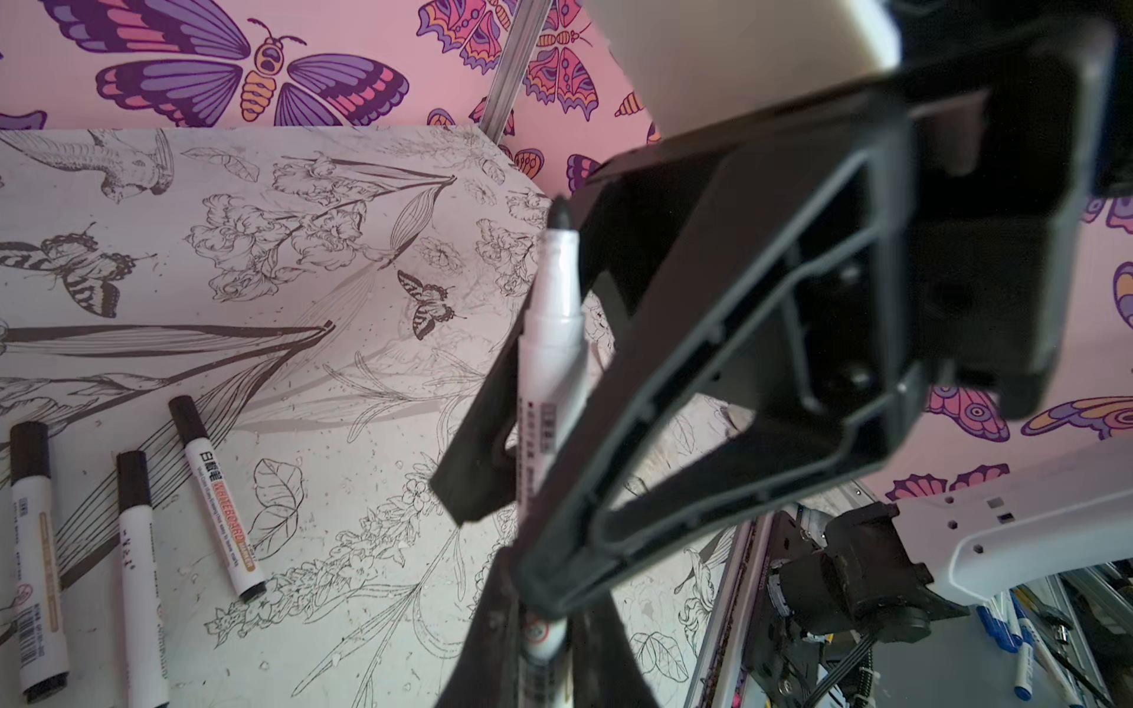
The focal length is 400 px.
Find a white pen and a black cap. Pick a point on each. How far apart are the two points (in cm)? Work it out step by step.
White pen: at (552, 343), depth ≈ 7.4 cm
Black cap: at (131, 461), depth ≈ 24.1 cm
Offset in the image plane ≈ 26.0 cm
Depth offset = 24.1 − 7.4 = 16.7 cm
Distance = √(offset in the image plane² + depth offset²) = √(26.0² + 16.7²) = 30.9 cm
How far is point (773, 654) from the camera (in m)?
0.373
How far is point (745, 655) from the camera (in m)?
0.365
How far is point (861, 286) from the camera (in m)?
0.067
